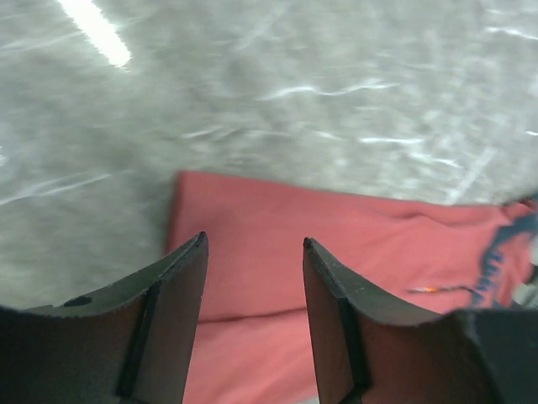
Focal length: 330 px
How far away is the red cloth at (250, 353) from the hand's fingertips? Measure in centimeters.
18.6 cm
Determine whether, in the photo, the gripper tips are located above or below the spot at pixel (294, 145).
below
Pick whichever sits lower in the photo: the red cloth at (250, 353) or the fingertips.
the red cloth at (250, 353)
